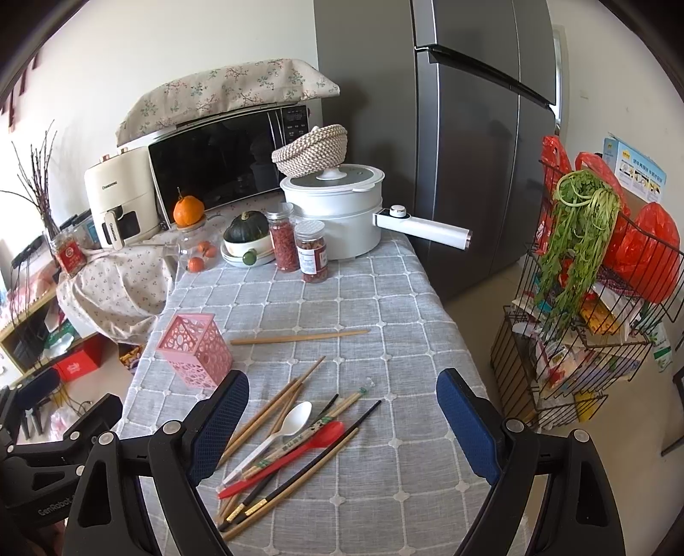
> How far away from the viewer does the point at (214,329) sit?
Roughly 34.8 centimeters.
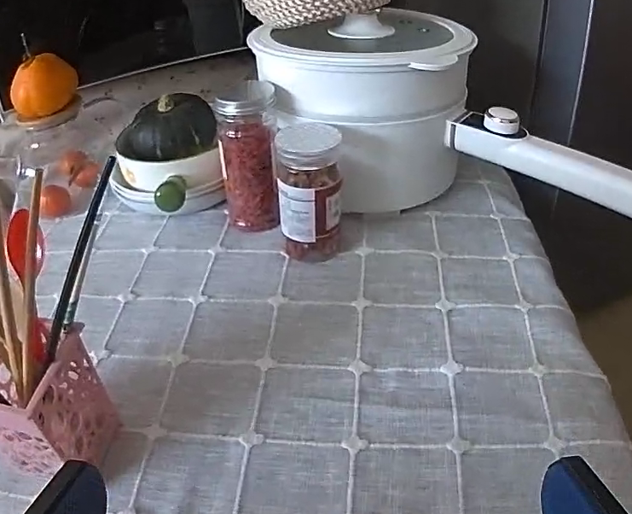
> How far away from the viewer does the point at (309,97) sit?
Roughly 46.7 centimeters.
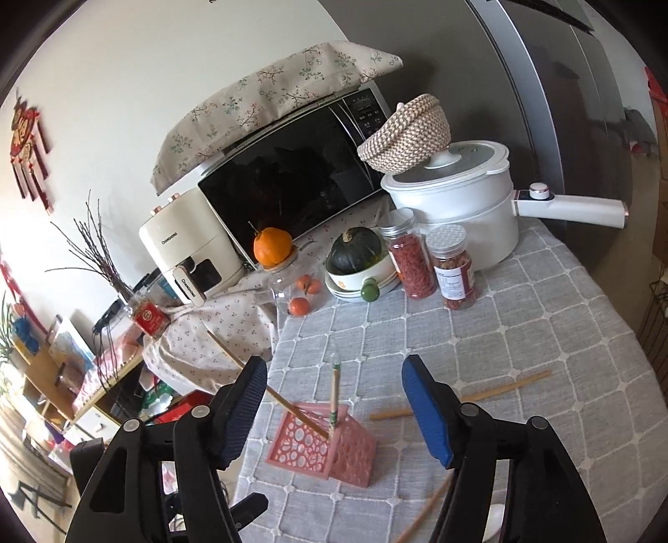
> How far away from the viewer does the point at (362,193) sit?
Roughly 57.3 centimeters.
